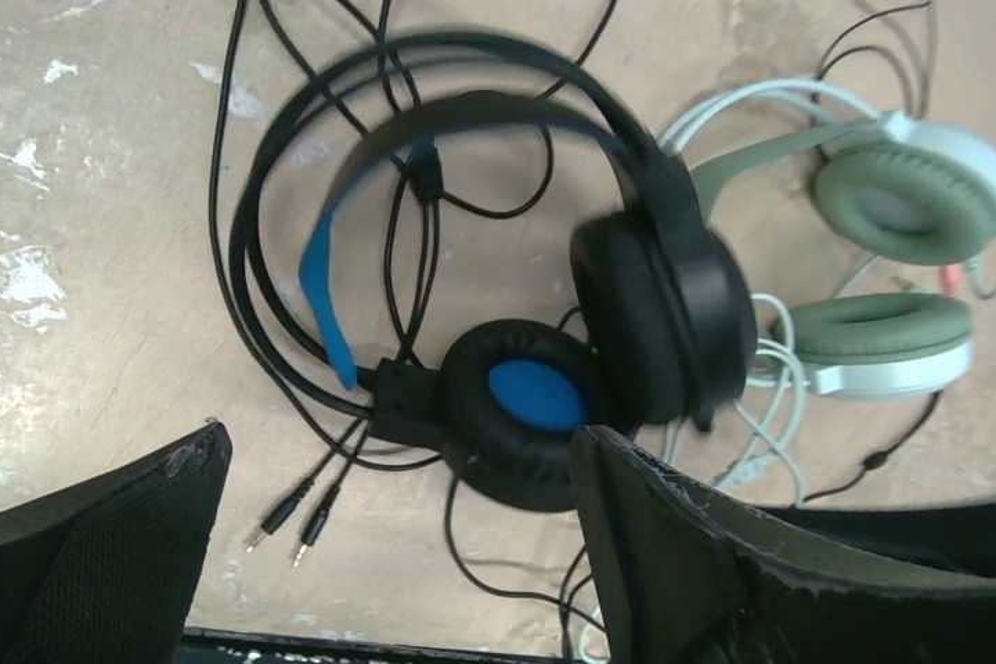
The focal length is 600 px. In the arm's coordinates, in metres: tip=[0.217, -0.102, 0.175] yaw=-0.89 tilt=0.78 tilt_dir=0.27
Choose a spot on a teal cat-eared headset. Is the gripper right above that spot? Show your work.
Teal cat-eared headset: pixel (912, 180)
Spot straight below the gripper: (305, 347)
Offset right in the picture ≈ 0.333 m
Offset up in the picture ≈ 0.090 m
Picture right, in the arm's axes = (cos(yaw), sin(yaw)) = (cos(-0.89), sin(-0.89)) = (0.629, -0.777)
Picture up, in the arm's axes = (-sin(yaw), cos(yaw)) = (0.777, 0.629)
Move = offset right × picture right + offset up × picture up = 0.333 × (0.629, -0.777) + 0.090 × (0.777, 0.629) = (0.279, -0.202) m
New position = tip + move = (0.217, -0.102) + (0.279, -0.202) = (0.496, -0.304) m
Distance to move = √(0.279² + (-0.202)²) = 0.344 m
Lined up (within 0.02 m)? 0.344 ≥ 0.02, so no
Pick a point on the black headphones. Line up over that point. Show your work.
Black headphones: pixel (522, 386)
Spot straight below the gripper: (305, 347)
Offset right in the picture ≈ 0.093 m
Offset up in the picture ≈ -0.016 m
Picture right, in the arm's axes = (cos(yaw), sin(yaw)) = (cos(-0.89), sin(-0.89)) = (0.629, -0.777)
Picture up, in the arm's axes = (-sin(yaw), cos(yaw)) = (0.777, 0.629)
Move = offset right × picture right + offset up × picture up = 0.093 × (0.629, -0.777) + (-0.016) × (0.777, 0.629) = (0.046, -0.082) m
New position = tip + move = (0.217, -0.102) + (0.046, -0.082) = (0.263, -0.184) m
Distance to move = √(0.046² + (-0.082)²) = 0.094 m
Lined up already (within 0.02 m)? 0.094 ≥ 0.02, so no
